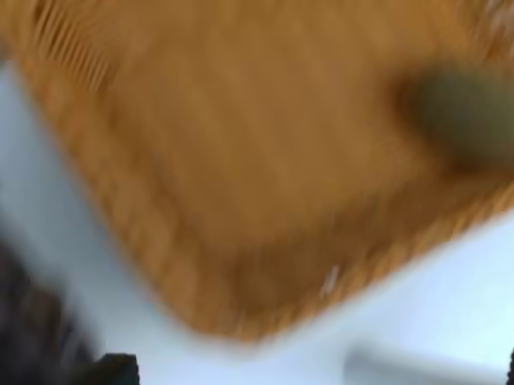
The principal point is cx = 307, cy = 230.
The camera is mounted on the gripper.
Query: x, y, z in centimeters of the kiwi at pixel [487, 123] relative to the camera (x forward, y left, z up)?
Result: 36.2, -11.3, 6.7
